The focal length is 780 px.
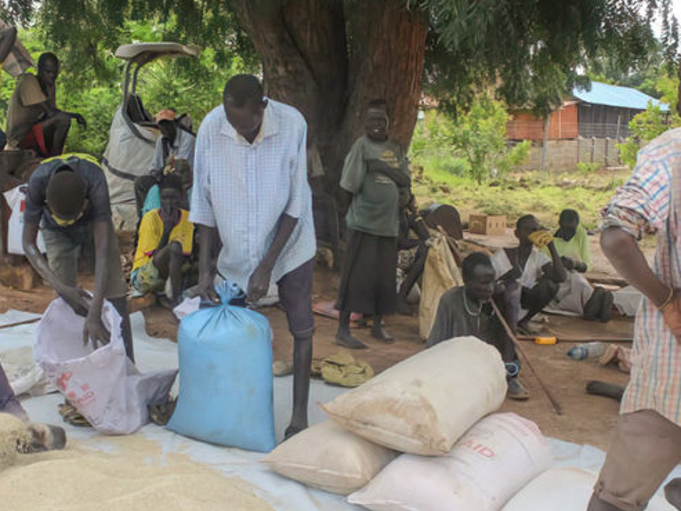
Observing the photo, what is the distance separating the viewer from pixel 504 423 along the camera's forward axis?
288 cm

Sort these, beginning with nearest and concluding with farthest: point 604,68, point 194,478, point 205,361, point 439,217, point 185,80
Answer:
point 194,478 → point 205,361 → point 439,217 → point 604,68 → point 185,80

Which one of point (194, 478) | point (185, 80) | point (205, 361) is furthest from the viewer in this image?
point (185, 80)

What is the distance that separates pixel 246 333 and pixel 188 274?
8.23 ft

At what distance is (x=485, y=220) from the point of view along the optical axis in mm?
10712

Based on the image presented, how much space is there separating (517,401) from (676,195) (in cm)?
242

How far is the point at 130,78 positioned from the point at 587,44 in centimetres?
447

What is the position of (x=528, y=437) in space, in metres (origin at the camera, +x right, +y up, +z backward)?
(0.69, -0.67, -2.85)

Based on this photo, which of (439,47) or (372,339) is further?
(439,47)

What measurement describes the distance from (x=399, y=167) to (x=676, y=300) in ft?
11.5

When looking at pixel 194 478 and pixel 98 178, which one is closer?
pixel 194 478

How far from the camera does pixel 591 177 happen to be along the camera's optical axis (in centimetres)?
1909

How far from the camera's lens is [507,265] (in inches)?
204

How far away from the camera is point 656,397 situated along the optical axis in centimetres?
181

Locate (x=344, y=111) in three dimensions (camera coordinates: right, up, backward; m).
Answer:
(0.04, 1.26, -6.79)

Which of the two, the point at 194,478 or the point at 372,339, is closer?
the point at 194,478

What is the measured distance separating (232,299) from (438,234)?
7.89 ft

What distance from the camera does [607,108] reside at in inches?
1016

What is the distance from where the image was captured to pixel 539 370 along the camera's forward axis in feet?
15.2

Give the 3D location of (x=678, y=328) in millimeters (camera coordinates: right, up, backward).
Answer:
(775, -166, -1769)

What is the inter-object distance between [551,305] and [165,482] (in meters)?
4.38

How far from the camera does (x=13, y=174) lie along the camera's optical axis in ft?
21.4

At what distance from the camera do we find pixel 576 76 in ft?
30.5
